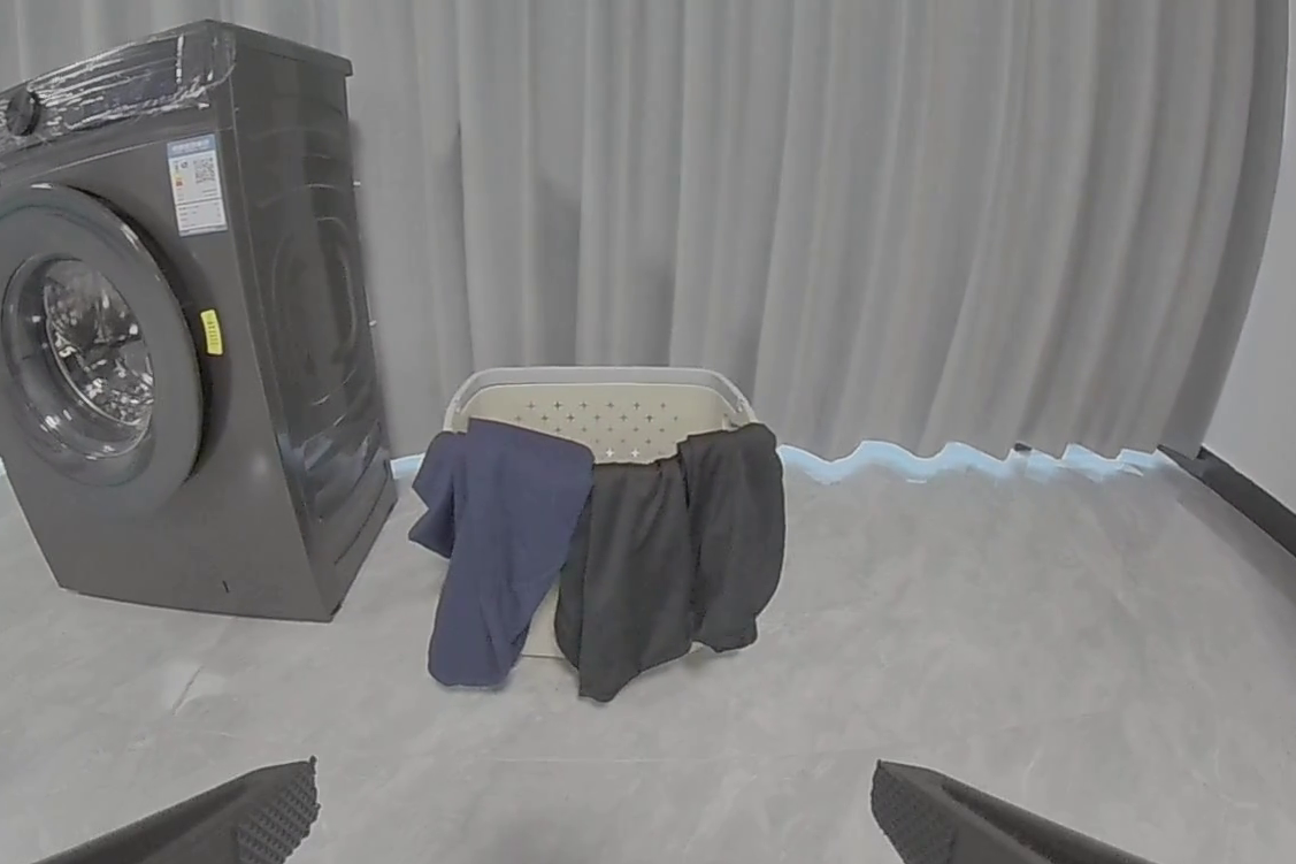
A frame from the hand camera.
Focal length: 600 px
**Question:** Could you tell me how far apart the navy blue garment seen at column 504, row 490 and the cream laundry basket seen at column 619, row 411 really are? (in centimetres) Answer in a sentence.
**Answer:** The distance from the navy blue garment seen at column 504, row 490 to the cream laundry basket seen at column 619, row 411 is 31.3 cm.

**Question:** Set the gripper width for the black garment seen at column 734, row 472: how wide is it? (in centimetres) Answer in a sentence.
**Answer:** For the black garment seen at column 734, row 472, the width is 10.7 cm.

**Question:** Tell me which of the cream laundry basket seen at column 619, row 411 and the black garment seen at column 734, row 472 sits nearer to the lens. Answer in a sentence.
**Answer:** Comparing how far the cream laundry basket seen at column 619, row 411 and the black garment seen at column 734, row 472 are from the camera, the nearer is the black garment.

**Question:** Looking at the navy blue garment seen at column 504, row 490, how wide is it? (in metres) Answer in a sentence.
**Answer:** From the image, the width of the navy blue garment seen at column 504, row 490 is estimated at 0.186 m.

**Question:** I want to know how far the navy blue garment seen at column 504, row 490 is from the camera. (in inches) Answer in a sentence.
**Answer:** The navy blue garment seen at column 504, row 490 sits 26.0 in from the camera.

